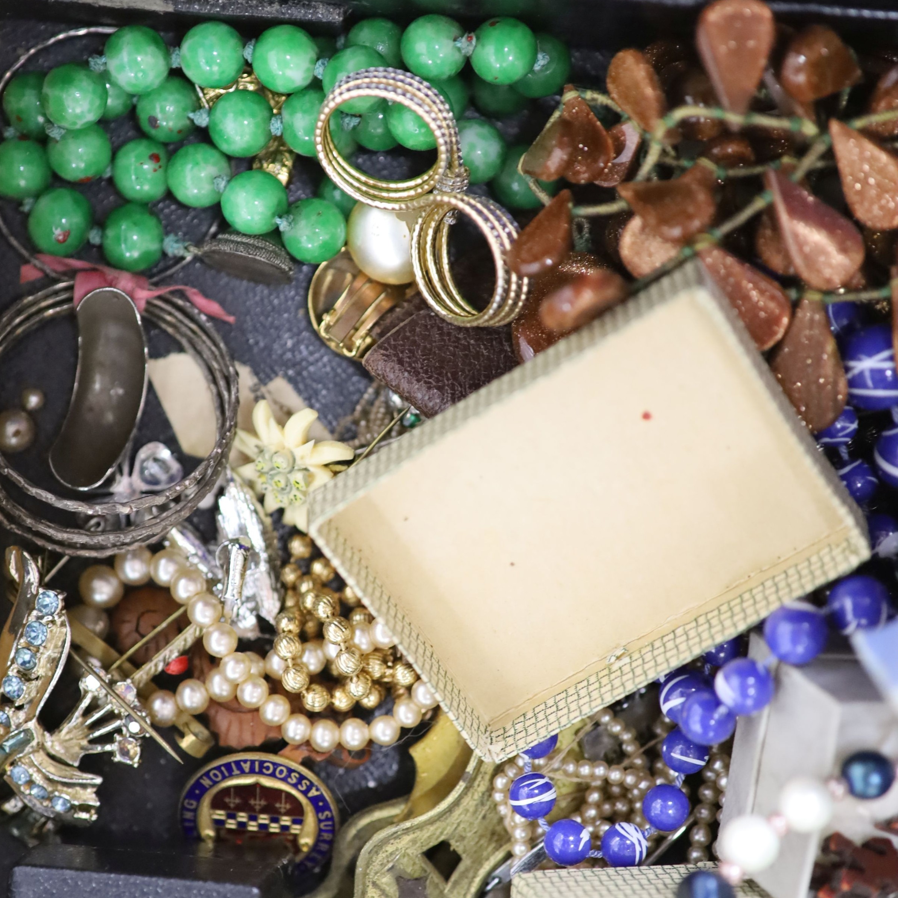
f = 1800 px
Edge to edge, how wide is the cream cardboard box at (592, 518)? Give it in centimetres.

In reality, the cream cardboard box at (592, 518) is 6.1 centimetres wide.

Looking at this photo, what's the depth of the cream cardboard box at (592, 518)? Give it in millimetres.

The distance between the lens and the cream cardboard box at (592, 518) is 331 millimetres.

